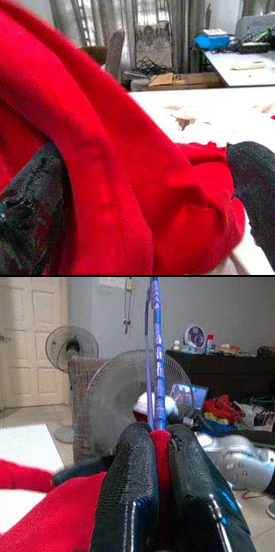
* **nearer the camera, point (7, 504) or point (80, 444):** Point (7, 504).
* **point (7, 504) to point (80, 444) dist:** 65.3 centimeters.
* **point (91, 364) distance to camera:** 104.0 centimeters.
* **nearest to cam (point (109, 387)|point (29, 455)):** Point (29, 455).
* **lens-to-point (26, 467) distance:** 43.2 centimeters.
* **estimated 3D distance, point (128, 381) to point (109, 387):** 7.2 centimeters.
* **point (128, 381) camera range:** 81.2 centimeters.
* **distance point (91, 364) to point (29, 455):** 56.5 centimeters.
